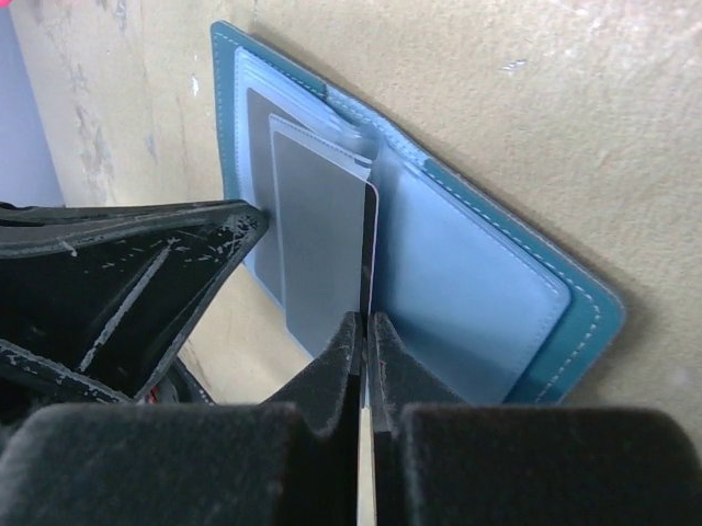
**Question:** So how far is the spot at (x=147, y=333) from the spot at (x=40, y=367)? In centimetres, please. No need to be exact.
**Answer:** 3

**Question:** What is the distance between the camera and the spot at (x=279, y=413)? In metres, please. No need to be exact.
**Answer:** 0.03

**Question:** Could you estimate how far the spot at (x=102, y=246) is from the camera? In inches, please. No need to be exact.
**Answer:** 6

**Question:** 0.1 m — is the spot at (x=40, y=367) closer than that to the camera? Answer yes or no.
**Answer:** no

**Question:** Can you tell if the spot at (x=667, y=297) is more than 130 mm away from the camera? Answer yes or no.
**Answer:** no

